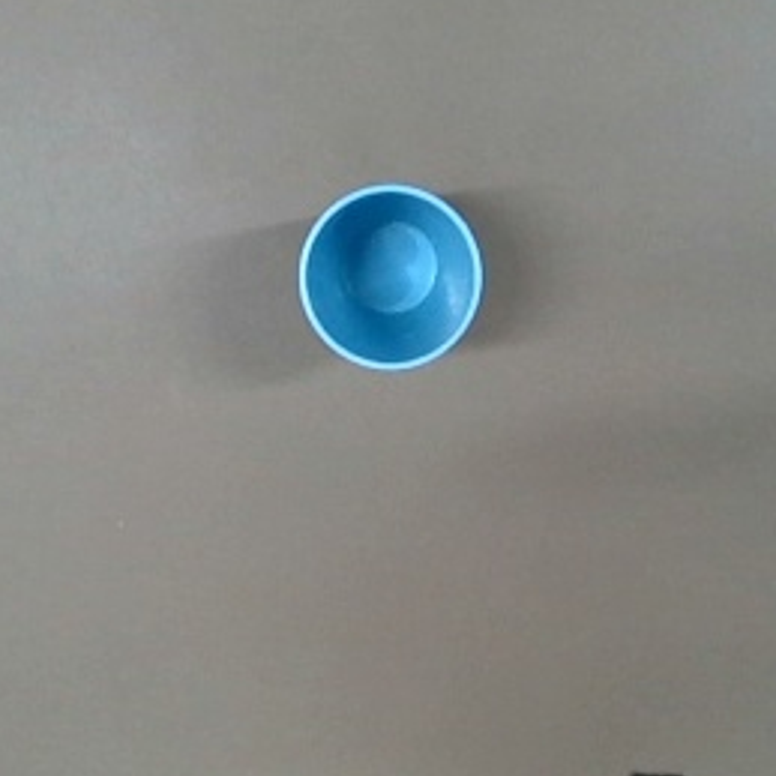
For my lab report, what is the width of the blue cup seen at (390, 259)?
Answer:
8.5 centimeters
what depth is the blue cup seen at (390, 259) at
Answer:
58.3 centimeters
